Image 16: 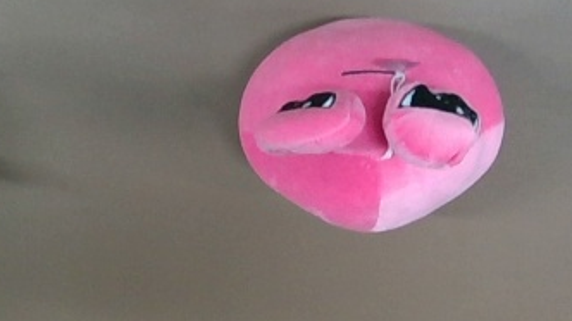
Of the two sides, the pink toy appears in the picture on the right.
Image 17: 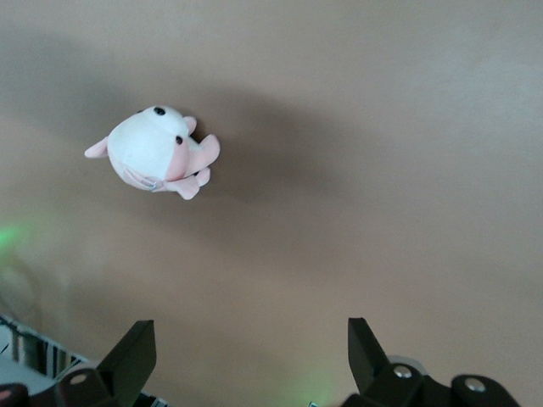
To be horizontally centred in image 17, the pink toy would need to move right.
